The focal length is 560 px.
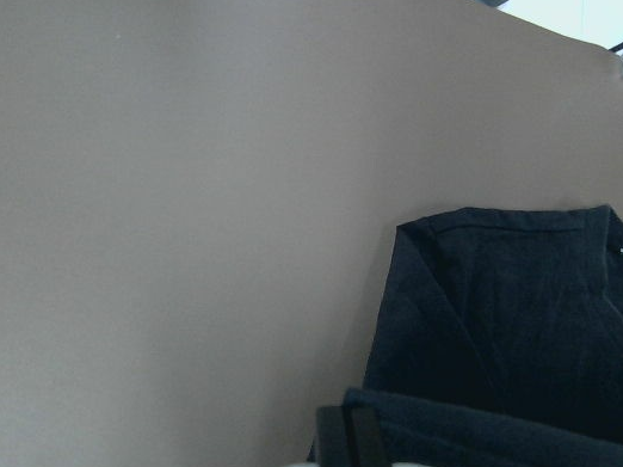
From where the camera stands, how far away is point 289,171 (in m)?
0.36

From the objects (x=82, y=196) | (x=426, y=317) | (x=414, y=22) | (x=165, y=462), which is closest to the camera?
(x=165, y=462)

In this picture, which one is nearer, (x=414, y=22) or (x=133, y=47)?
(x=133, y=47)

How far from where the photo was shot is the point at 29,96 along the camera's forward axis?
32.8cm

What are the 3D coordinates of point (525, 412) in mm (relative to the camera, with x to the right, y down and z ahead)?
(137, 115, 356)

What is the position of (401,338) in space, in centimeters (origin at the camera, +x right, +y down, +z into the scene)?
(5.5, 6.4, 34.1)

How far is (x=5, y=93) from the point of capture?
1.067 feet

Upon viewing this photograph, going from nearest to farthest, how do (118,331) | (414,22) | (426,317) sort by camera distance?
(118,331)
(426,317)
(414,22)

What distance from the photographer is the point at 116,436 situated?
275 millimetres

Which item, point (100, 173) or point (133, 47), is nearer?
point (100, 173)

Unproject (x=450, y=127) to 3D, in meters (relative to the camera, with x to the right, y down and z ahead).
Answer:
(0.102, -0.078, 0.411)

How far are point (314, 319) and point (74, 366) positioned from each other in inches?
5.26

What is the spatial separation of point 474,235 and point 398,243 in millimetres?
59

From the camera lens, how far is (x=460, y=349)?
0.35m

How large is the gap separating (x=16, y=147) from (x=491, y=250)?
12.14 inches

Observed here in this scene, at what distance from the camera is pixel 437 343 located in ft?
1.13

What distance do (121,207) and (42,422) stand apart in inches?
4.81

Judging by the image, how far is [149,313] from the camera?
1.002 ft

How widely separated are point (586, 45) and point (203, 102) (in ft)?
1.08

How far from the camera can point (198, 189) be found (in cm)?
34.0

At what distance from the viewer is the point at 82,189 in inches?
12.57

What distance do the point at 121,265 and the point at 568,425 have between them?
0.978 feet

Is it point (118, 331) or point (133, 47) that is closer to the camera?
point (118, 331)
